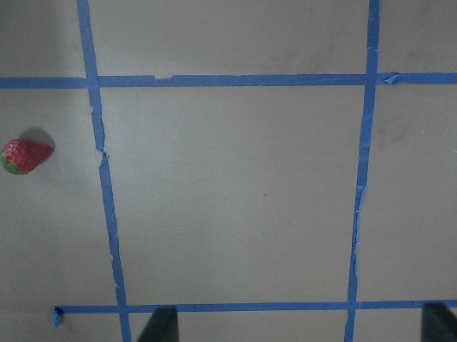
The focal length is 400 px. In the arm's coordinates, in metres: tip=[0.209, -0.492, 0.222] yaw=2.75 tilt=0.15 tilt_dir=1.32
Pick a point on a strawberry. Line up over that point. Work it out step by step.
Strawberry: pixel (22, 155)
Where the gripper would land: (276, 171)
Offset right in the image ≈ -0.217 m
Offset up in the image ≈ 0.027 m
Image right, in the arm's axes = (cos(yaw), sin(yaw)) = (cos(2.75), sin(2.75)) = (-0.924, 0.382)
Image up, in the arm's axes = (-sin(yaw), cos(yaw)) = (-0.382, -0.924)
Move = offset right * image right + offset up * image up = -0.217 * (-0.924, 0.382) + 0.027 * (-0.382, -0.924) = (0.190, -0.108) m
Goal = tip + move = (0.209, -0.492) + (0.190, -0.108) = (0.399, -0.600) m
Length of the move = sqrt(0.190^2 + (-0.108)^2) = 0.219 m
Lined up before the move (within 0.02 m)? 0.219 >= 0.02, so no
